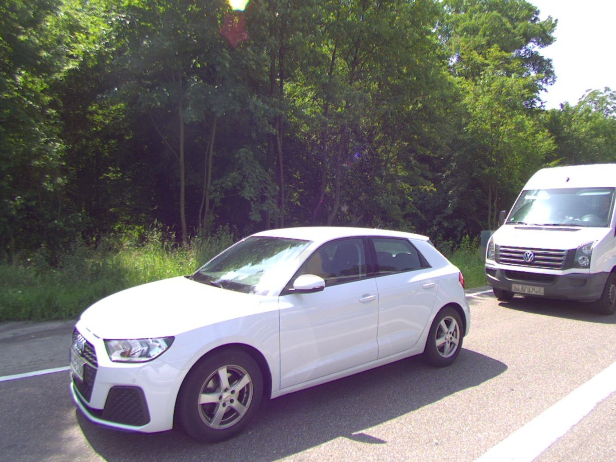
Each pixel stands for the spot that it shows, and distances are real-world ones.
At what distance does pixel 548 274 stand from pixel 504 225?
1435 mm

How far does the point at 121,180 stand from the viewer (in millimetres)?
15554

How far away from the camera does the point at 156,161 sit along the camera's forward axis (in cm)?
1741

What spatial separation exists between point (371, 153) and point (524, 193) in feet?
37.5

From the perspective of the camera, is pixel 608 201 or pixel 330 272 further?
pixel 608 201

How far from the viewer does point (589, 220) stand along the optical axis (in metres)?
7.47

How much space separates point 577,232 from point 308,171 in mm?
12523

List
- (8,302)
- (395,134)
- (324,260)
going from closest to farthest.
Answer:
(324,260) → (8,302) → (395,134)

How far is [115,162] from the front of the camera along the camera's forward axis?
1508cm

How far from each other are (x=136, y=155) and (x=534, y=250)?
14.3 m

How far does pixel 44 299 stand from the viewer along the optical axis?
672cm

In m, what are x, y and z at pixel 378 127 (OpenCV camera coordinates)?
(3.01, -4.31, 18.82)

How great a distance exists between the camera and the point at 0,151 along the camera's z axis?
10.2 m

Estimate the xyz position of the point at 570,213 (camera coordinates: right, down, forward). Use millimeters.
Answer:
(5379, -346, 8996)

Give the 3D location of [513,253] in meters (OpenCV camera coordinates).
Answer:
(3.54, 0.37, 7.61)

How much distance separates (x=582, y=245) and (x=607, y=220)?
916 mm

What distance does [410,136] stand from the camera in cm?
1957

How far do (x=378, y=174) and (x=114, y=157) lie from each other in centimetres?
1035

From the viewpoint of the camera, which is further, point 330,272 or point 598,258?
point 598,258

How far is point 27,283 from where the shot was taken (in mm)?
8260

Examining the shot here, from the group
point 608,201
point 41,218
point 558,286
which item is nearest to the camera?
point 558,286

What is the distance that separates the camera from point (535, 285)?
7275mm

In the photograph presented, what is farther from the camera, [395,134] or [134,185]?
[395,134]
